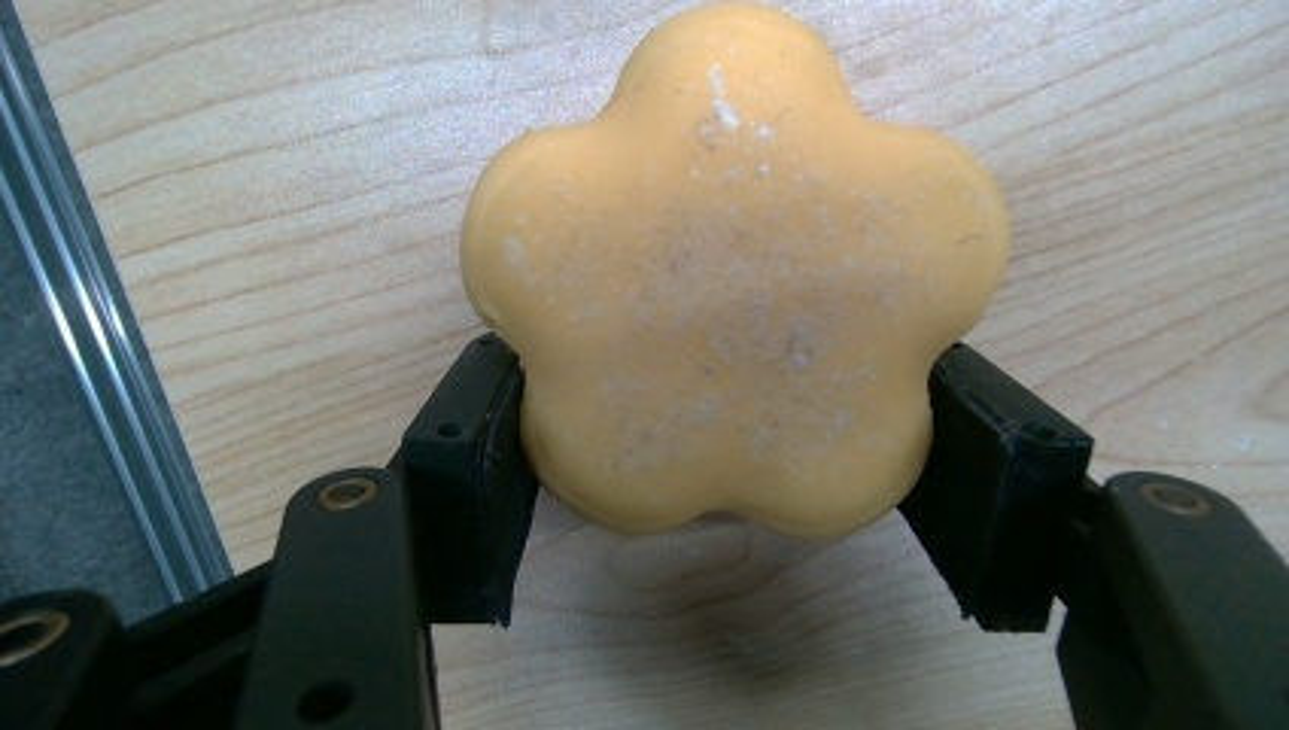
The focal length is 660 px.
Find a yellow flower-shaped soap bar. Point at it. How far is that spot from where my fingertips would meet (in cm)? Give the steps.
Where the fingertips would meet: at (703, 377), depth: about 11.2 cm
Yellow flower-shaped soap bar: at (737, 244), depth: about 7.2 cm
Ahead = object depth - fingertip depth = 7.2 - 11.2 = -4.0 cm
Right of the fingertips: about 0.0 cm
Down from the fingertips: about -1.5 cm
Total distance = sqrt(ahead^2 + right^2 + down^2) = sqrt((-4.0)^2 + 0.0^2 + (-1.5)^2) = 4.3 cm
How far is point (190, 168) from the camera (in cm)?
10.6
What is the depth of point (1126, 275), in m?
0.10
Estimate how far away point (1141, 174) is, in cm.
9.7
